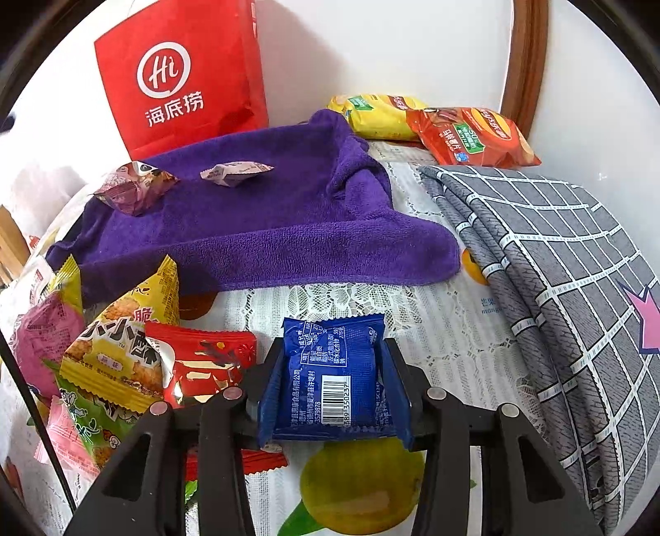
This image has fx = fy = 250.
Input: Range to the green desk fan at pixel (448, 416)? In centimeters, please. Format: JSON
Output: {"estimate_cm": null}
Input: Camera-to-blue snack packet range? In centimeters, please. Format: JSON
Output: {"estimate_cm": 9.8}
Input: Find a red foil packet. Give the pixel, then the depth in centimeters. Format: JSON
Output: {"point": [202, 363], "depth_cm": 9.1}
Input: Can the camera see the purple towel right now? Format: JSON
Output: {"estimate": true}
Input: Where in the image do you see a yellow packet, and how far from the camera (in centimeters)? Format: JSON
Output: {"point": [123, 350], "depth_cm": 7.4}
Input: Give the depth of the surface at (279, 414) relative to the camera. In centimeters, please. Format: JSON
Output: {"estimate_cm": 8.8}
